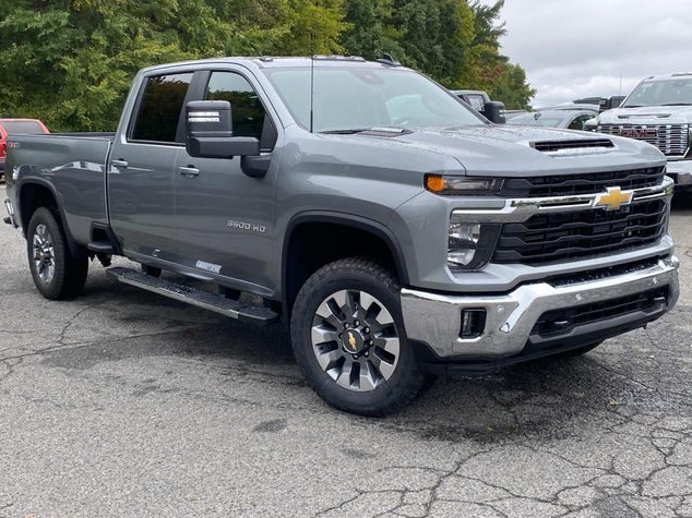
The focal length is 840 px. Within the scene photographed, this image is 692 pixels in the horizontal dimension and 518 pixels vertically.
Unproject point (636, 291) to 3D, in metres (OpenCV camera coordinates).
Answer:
(1.50, 0.17, 4.36)

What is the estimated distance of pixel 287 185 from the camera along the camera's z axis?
15.3 feet

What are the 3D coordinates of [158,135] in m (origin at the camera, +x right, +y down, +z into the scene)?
(-1.33, -0.88, 6.00)

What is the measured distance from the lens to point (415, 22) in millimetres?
53828

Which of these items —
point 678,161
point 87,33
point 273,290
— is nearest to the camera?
point 273,290

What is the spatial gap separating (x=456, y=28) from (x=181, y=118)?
55.0 m

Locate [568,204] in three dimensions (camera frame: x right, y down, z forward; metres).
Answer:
(1.07, -0.26, 4.07)

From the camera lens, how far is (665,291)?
4.67 meters

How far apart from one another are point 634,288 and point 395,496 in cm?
171

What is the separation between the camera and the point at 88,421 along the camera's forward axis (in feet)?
14.7

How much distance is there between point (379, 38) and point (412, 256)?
45718 millimetres

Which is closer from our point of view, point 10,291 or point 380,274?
point 380,274

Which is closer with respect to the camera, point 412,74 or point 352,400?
point 352,400

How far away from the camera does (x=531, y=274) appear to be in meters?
3.96

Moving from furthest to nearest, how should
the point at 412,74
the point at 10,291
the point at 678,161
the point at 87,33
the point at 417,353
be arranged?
the point at 87,33, the point at 678,161, the point at 10,291, the point at 412,74, the point at 417,353

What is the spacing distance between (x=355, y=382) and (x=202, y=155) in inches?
58.9

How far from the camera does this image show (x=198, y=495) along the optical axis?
142 inches

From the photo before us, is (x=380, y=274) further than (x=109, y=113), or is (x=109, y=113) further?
(x=109, y=113)

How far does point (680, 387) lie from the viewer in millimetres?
4904

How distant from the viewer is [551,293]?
12.9 feet

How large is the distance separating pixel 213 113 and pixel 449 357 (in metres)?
1.85

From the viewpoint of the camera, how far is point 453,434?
4.27 metres

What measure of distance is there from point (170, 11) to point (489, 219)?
1088 inches
